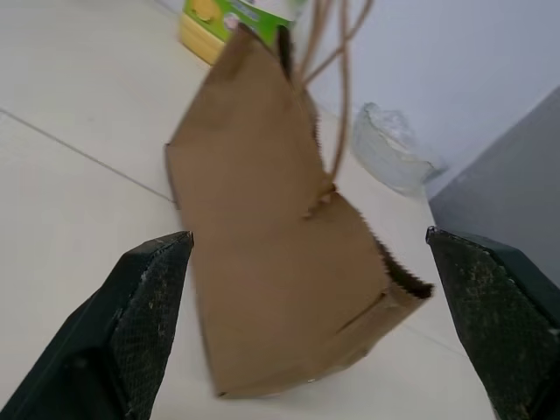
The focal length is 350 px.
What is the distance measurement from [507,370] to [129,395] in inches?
2.87

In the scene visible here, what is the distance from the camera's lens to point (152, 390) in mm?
73

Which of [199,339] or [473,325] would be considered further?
[199,339]

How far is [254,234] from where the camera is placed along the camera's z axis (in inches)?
7.94

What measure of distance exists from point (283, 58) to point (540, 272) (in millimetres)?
192

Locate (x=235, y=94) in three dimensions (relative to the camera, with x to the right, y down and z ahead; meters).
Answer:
(-0.027, -0.079, 0.241)

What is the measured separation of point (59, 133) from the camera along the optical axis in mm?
275

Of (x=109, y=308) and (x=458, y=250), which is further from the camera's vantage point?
(x=458, y=250)

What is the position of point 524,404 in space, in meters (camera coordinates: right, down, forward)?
(0.046, 0.036, 0.064)

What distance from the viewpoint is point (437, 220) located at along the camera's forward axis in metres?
0.67

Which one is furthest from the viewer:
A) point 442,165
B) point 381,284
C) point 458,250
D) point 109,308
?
point 442,165

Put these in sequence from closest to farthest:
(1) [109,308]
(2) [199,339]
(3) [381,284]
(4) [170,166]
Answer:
(1) [109,308], (3) [381,284], (2) [199,339], (4) [170,166]

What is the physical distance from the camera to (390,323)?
135 mm

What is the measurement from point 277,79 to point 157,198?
139 mm

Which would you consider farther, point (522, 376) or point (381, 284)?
point (381, 284)

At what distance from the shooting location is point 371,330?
0.454ft

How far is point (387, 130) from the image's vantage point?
2.059ft

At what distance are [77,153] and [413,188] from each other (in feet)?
1.61

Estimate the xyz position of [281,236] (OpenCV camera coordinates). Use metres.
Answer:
(0.003, 0.015, 0.185)

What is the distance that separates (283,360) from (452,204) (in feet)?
1.93

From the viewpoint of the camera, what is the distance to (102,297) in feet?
0.21

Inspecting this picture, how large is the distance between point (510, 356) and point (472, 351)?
0.046ft

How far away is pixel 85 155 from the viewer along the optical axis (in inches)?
10.80
